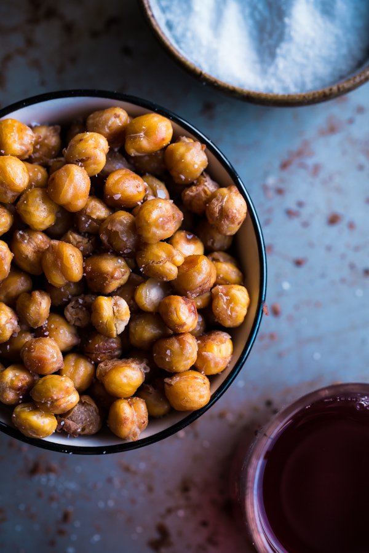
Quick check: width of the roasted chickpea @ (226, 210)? Maybe 0.4 in.
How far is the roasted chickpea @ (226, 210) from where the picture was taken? 7.1 in from the camera.
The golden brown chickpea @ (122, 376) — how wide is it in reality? Somewhere near 0.4 in.
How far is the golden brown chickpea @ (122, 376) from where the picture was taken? 6.9 in or so.
